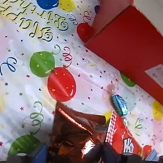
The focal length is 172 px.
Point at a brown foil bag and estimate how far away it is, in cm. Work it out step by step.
Position in the image: (76, 143)
Endpoints: (48, 148), (100, 159)
Apparent size = sqrt((100 - 48)^2 + (159 - 148)^2) = 53 px
Real size ≈ 4.4 cm
Distance = focal length * real size / apparent size = 172 * 4.4 / 53 = 14.3 cm
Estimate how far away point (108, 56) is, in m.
0.265
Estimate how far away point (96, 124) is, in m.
0.148
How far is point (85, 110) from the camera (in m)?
0.228
